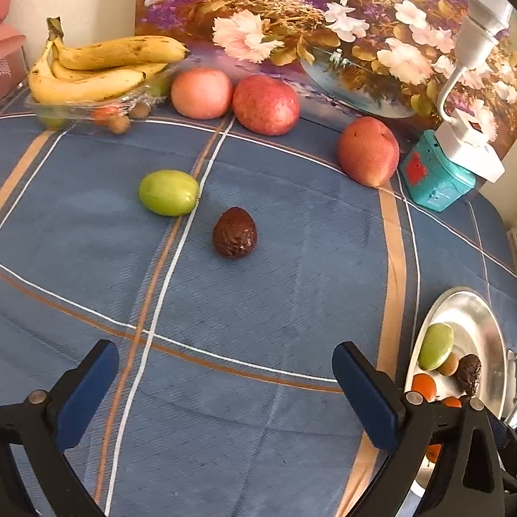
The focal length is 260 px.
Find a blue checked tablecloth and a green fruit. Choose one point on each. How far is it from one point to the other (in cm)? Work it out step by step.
Blue checked tablecloth: at (51, 243), depth: about 19.3 cm
Green fruit: at (169, 193), depth: about 19.2 cm
Difference across the image: about 11.7 cm
Depth difference = 19.3 - 19.2 = 0.1 cm
Distance = sqrt(difference across the image^2 + depth difference^2) = sqrt(11.7^2 + 0.1^2) = 11.7 cm
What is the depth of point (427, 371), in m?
0.182
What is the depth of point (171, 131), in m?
0.252
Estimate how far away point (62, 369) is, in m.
0.157
